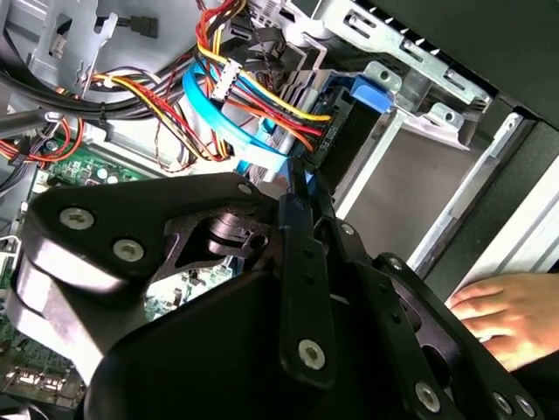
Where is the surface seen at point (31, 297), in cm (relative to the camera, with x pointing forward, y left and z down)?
(7.3, 5.2, 1.9)

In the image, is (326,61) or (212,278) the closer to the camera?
(326,61)

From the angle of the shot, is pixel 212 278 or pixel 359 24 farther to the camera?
pixel 212 278

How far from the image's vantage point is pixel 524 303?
0.371 m

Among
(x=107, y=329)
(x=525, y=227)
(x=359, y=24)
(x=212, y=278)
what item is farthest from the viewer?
(x=525, y=227)

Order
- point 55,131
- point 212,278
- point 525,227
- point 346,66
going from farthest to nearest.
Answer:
point 525,227 > point 212,278 > point 55,131 > point 346,66

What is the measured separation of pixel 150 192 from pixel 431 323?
89mm

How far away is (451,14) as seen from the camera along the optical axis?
0.125 meters

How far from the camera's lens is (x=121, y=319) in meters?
0.068

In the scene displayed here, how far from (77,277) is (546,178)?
0.428 m

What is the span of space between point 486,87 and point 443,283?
9.0 centimetres

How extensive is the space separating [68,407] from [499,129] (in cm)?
40.0

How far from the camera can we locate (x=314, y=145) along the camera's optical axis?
0.153 m

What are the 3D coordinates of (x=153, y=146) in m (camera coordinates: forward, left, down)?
(0.293, 0.106, -0.052)

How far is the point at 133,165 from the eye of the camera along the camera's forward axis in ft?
0.961

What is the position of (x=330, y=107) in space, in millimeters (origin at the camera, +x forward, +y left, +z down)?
(152, -23, -45)

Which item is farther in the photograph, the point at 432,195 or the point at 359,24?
the point at 432,195

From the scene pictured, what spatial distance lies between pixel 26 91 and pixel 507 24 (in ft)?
0.766

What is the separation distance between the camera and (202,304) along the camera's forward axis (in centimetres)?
7.4

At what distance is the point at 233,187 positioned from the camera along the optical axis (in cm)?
11.1

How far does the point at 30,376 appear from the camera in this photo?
13.28 inches

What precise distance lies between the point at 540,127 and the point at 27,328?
0.624ft

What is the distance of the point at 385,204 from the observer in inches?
10.04
